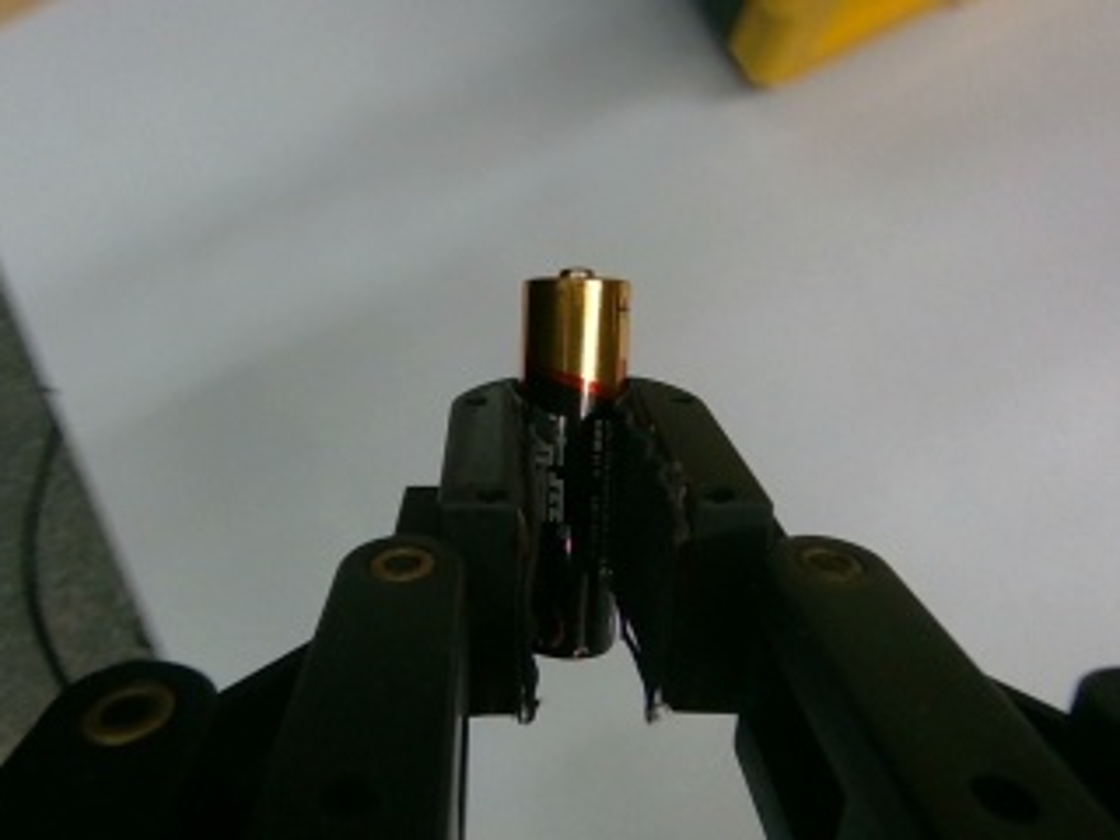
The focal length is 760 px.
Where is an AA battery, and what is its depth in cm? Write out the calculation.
Pixel: (575, 365)
Edges: (562, 656), (579, 271)
Size in the image = √((579 - 562)² + (656 - 271)²) = 385 px
Physical size ≈ 4.8 cm
Depth = focal length · physical size / size in the image = 760 · 4.8 / 385 = 9.5 cm
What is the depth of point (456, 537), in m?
0.076
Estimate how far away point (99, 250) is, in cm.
25.4
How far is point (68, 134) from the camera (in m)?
0.258
